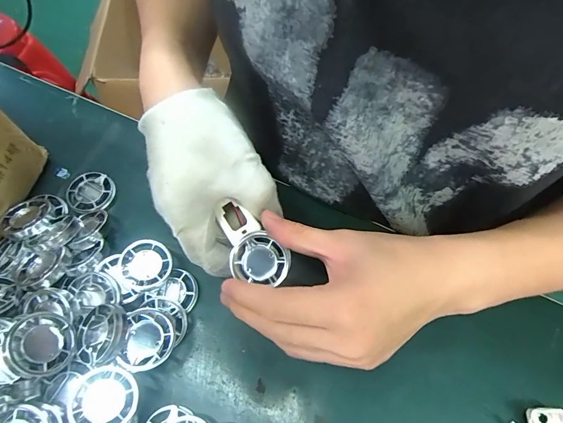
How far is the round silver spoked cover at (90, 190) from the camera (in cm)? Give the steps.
Edges: (65, 192), (116, 192)
Physical span ≈ 4.4 cm
Span in pixels = 116 − 65 = 51 px
Focal length ≈ 350 px
Depth = focal length × physical span / span in pixels = 350 × 4.4 / 51 = 30.2 cm
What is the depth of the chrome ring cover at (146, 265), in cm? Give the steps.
Edges: (118, 263), (173, 263)
Physical span ≈ 4.1 cm
Span in pixels = 173 − 118 = 55 px
Depth = focal length × physical span / span in pixels = 350 × 4.1 / 55 = 26.1 cm
